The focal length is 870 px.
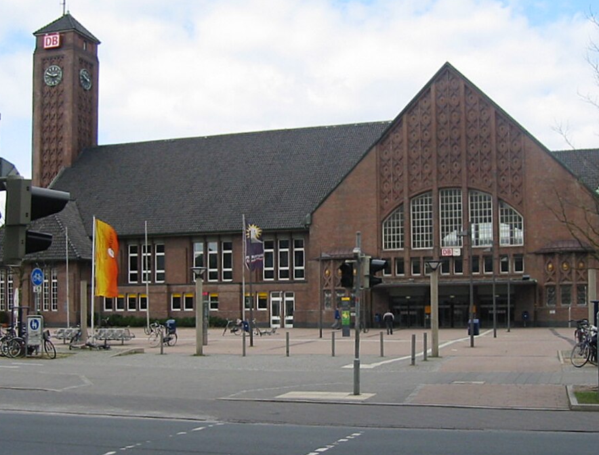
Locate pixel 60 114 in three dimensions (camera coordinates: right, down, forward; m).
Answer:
(-20.79, -9.88, 76.07)

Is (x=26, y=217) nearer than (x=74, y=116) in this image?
Yes

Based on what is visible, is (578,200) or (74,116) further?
(74,116)

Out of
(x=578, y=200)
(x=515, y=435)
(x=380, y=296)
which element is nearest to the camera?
(x=515, y=435)

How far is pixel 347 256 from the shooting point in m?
60.1

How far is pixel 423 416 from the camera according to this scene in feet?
51.6

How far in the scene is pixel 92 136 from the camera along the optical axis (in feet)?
259

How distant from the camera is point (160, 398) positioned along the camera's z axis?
64.1ft

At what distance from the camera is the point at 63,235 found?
66.1m

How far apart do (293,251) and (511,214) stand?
16.5 m

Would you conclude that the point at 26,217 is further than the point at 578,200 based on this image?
No

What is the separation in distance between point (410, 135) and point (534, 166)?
28.7 feet

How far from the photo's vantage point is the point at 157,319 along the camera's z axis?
67302mm

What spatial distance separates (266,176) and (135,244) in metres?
12.0

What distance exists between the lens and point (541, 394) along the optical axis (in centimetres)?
1830

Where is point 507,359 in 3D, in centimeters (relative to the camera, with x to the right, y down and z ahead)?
(673, 429, 2796)

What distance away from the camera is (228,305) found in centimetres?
6623

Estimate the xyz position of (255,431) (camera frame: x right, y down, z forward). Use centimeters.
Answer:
(-71, 332, 1414)

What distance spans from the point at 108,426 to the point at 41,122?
66.3 meters

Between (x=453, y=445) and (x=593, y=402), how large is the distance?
5346 millimetres

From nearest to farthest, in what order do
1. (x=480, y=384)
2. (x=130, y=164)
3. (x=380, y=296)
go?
(x=480, y=384)
(x=380, y=296)
(x=130, y=164)

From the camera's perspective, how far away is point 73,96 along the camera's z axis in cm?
7522

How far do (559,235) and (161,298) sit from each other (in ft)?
99.7
